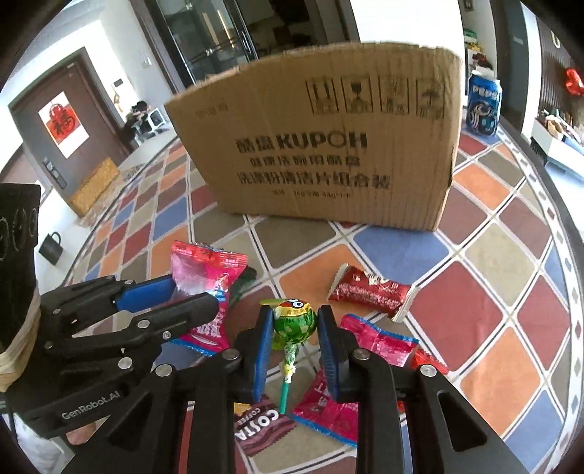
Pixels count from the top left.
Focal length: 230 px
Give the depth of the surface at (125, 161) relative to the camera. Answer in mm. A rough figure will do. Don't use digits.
Eight hundred four millimetres
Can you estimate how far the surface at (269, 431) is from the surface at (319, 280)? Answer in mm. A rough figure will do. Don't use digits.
One hundred twenty-four millimetres
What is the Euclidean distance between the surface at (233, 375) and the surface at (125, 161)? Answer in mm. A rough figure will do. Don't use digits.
One thousand one hundred ninety-six millimetres
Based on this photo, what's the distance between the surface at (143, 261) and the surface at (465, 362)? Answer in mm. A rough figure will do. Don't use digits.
Three hundred seventy-two millimetres
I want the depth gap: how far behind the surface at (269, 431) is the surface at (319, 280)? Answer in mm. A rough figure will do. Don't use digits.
Sixty-six millimetres
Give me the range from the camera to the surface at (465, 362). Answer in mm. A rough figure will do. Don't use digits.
One hundred eight millimetres
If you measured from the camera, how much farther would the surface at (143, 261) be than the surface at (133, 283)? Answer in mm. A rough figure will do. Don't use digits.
One hundred forty-three millimetres
